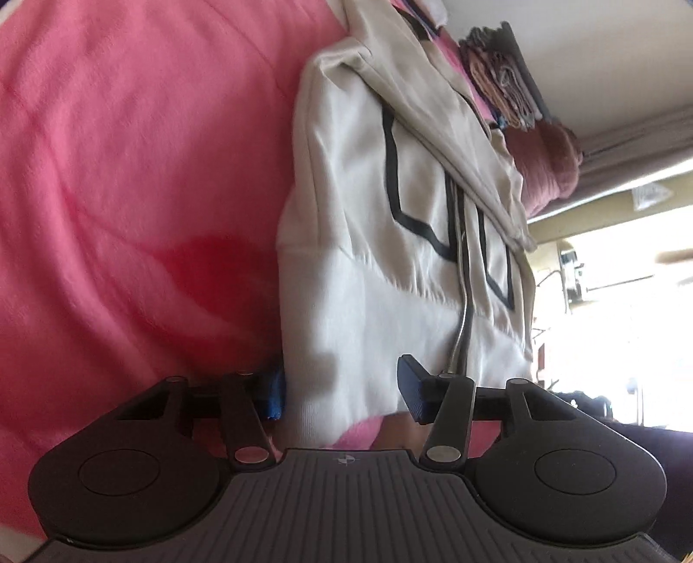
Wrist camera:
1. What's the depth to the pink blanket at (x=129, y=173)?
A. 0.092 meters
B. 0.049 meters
A
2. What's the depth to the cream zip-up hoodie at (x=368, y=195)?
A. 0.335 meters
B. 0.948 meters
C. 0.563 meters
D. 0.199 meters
D
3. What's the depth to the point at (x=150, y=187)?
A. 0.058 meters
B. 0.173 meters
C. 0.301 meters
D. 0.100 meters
D
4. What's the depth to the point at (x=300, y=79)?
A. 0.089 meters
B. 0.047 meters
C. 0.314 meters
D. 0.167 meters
D
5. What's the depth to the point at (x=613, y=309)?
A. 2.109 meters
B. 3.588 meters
A
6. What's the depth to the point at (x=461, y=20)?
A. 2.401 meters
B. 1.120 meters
B
